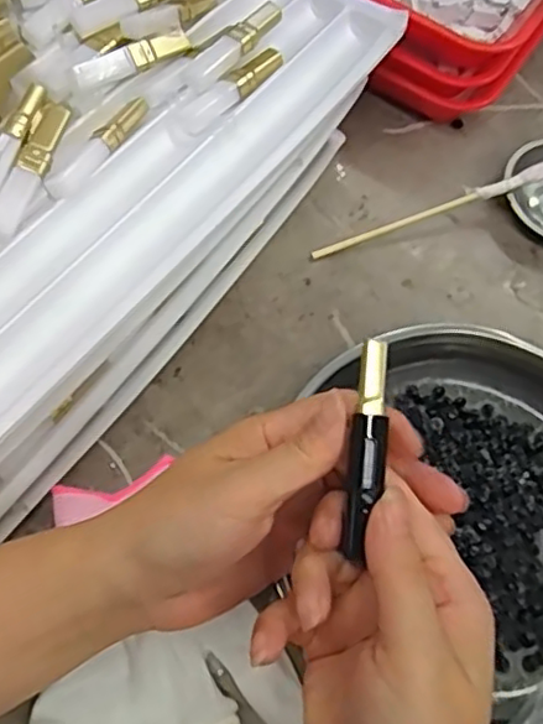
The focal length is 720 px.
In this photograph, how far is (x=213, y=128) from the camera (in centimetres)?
37.3

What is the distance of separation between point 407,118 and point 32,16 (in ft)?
0.85

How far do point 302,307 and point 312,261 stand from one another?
0.108 feet

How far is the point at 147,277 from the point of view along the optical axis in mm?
330

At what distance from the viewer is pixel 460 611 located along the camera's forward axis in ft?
0.85

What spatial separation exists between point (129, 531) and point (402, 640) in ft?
0.34

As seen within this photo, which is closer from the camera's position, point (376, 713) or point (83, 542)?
point (376, 713)

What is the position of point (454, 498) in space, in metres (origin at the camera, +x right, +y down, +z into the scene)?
(0.068, 0.051, 0.283)

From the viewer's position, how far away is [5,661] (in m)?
0.28

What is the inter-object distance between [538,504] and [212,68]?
0.29 meters

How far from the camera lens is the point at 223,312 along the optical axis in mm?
429

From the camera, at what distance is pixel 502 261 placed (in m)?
0.46

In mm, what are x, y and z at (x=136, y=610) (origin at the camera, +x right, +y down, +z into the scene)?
(-53, 95, 285)

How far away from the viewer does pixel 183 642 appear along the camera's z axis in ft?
1.14

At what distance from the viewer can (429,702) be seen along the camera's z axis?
235 mm

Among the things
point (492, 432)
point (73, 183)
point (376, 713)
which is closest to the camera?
point (376, 713)

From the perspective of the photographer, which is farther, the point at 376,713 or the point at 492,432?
the point at 492,432

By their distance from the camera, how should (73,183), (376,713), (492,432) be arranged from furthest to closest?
(492,432)
(73,183)
(376,713)

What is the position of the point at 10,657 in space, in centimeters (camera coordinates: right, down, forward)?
(-10.0, 11.2, 27.8)

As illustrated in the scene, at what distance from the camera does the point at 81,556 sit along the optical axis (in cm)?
27.7

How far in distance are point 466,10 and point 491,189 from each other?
11.5cm

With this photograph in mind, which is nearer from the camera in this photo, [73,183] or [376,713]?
[376,713]

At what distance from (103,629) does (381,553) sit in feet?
0.37
